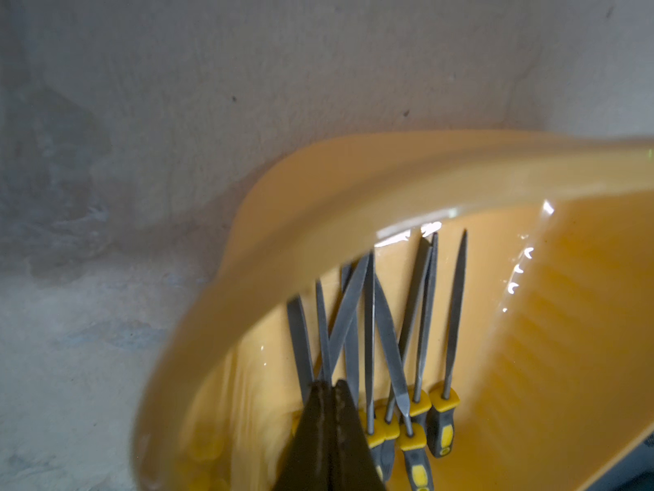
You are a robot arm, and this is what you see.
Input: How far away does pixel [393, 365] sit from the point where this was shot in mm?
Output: 142
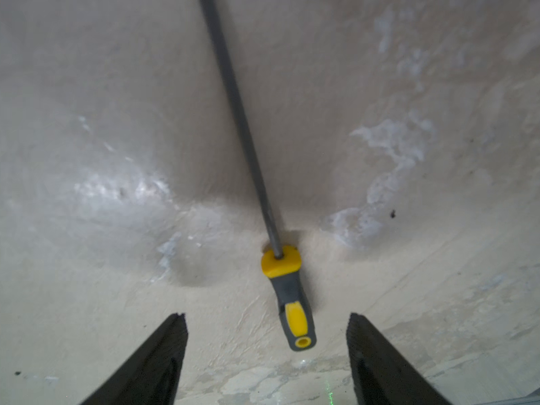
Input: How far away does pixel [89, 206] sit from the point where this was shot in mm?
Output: 80
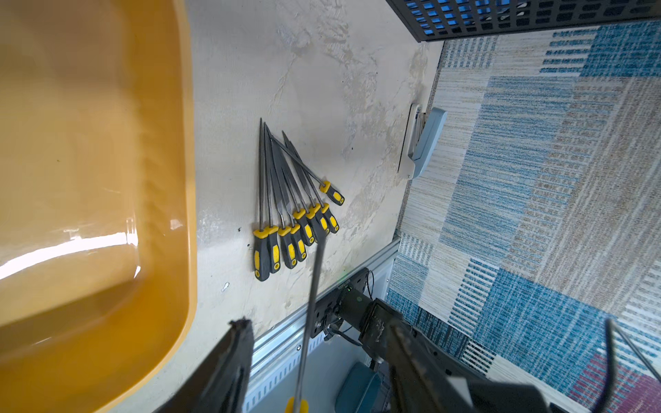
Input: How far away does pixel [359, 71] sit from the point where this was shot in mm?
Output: 335
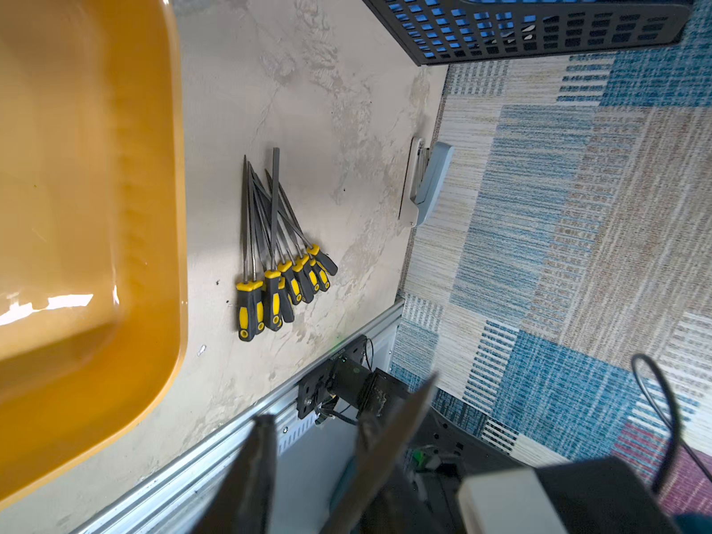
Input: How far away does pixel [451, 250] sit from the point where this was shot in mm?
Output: 730
